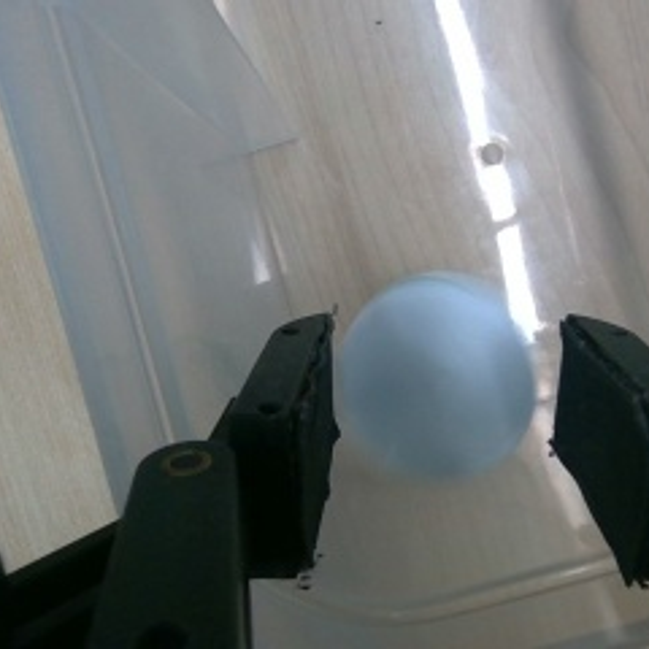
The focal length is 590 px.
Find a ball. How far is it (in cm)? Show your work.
Position in the image: (436, 374)
Edge pixels: (422, 274), (451, 477)
Span in pixels = √((451 − 422)² + (477 − 274)²) = 205 px
Physical span ≈ 6.0 cm
Distance from the camera = focal length × physical span / span in pixels = 590 × 6.0 / 205 = 17.3 cm
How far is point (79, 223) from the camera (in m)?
0.171
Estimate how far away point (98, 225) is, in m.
0.171
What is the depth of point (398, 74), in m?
0.167
